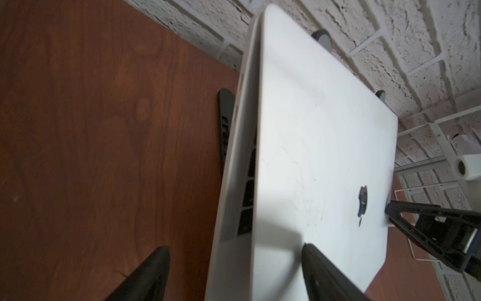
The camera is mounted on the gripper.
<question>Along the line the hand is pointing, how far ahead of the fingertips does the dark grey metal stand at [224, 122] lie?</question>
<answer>The dark grey metal stand at [224, 122] is 155 millimetres ahead.</answer>
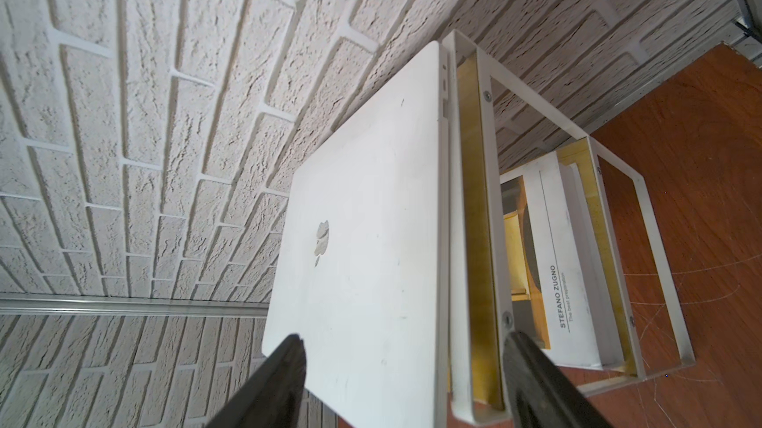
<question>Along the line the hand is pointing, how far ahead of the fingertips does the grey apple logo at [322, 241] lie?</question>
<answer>The grey apple logo at [322, 241] is 157 millimetres ahead.</answer>
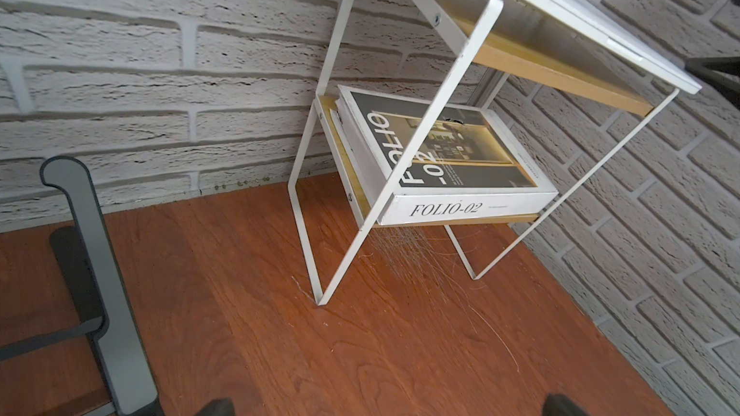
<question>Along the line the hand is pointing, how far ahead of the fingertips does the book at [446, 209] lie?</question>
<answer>The book at [446, 209] is 259 millimetres ahead.</answer>
